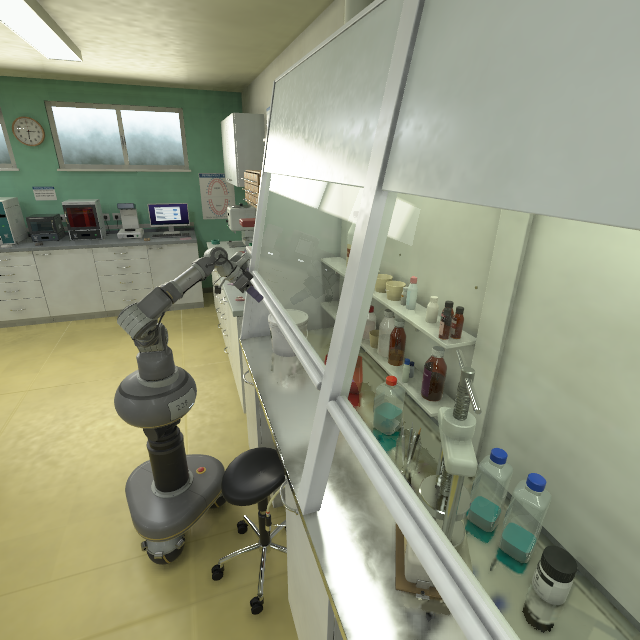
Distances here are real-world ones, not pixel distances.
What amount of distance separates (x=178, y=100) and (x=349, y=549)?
16.380ft

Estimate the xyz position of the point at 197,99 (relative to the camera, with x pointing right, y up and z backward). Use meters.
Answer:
(-1.448, 2.607, -4.489)

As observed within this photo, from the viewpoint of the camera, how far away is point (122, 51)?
2.906m

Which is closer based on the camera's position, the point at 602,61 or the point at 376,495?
the point at 602,61

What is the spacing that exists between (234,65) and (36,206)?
287.5cm

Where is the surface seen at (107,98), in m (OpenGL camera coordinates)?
(-2.355, 2.454, -4.207)

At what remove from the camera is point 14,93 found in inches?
155.12

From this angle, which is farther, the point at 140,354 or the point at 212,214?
the point at 212,214

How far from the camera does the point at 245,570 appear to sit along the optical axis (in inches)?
69.15

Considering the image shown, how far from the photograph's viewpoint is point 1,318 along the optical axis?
161.17 inches

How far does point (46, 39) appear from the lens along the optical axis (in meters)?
2.389

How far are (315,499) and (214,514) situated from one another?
4.179 ft

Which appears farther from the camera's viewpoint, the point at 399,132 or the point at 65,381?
the point at 65,381

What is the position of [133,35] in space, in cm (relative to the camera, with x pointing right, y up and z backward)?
(-123.8, 188.9, -252.0)

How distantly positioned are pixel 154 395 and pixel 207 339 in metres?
2.495

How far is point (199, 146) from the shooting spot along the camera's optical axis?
4.675m

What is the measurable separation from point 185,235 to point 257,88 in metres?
1.811

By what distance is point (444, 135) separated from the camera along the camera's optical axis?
588mm

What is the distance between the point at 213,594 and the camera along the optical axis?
1.658 m

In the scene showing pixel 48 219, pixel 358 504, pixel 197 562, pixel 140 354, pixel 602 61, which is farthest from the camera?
pixel 48 219

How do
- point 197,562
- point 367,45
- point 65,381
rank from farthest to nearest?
point 65,381 > point 197,562 > point 367,45

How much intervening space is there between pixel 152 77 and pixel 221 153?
3.644 ft

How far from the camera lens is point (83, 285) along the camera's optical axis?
423.9 cm
